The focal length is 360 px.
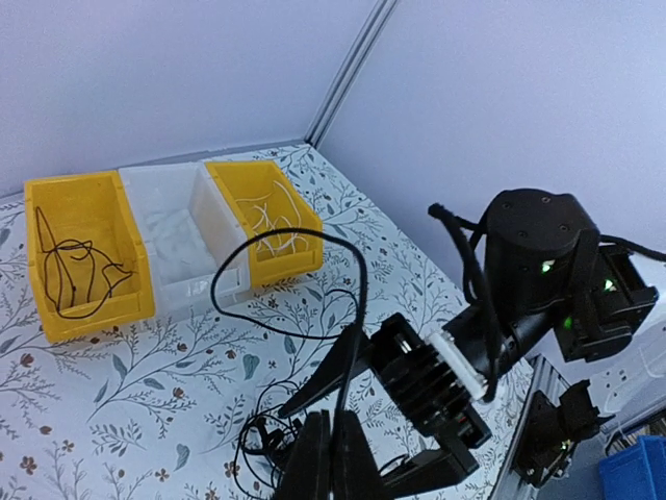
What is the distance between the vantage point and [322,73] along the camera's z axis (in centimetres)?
69.6

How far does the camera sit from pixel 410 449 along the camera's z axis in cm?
38.5

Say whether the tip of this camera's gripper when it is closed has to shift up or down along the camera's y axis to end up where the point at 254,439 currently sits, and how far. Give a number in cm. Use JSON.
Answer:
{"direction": "down", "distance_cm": 14.6}

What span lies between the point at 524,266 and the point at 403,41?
645 millimetres

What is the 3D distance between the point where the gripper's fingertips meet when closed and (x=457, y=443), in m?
0.14

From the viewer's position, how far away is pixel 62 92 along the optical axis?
0.34 metres

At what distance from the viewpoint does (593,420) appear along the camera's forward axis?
1.213 ft

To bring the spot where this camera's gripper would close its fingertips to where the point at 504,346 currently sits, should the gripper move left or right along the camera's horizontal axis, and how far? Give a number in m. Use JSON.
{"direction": "right", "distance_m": 0.114}

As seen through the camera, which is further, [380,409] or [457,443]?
[380,409]

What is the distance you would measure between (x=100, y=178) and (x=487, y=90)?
2.127 ft

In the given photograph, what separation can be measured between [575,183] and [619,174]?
8.8 centimetres

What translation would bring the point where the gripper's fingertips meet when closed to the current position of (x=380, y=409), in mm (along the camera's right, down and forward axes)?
(63, 155, 317)

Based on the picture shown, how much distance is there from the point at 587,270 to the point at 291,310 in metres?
0.35

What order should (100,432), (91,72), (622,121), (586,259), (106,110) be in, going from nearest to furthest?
(586,259)
(100,432)
(91,72)
(106,110)
(622,121)

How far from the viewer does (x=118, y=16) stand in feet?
1.05

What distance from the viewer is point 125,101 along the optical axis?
426mm

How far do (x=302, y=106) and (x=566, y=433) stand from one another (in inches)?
31.71

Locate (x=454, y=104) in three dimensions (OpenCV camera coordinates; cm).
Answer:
(24.5, -27.6, 63.2)

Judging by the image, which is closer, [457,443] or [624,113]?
[457,443]

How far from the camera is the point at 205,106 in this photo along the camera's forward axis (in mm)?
551

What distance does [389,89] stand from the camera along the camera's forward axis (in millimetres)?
704

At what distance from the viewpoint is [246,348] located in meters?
0.39

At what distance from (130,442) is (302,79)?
67.5 centimetres

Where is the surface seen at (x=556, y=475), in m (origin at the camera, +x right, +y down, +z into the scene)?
(0.391, 0.397, 0.436)

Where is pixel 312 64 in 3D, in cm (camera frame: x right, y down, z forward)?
(-3.4, -36.4, 65.2)

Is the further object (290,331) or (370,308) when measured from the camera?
(370,308)

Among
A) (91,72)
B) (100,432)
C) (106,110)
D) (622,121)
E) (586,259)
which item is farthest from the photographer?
(622,121)
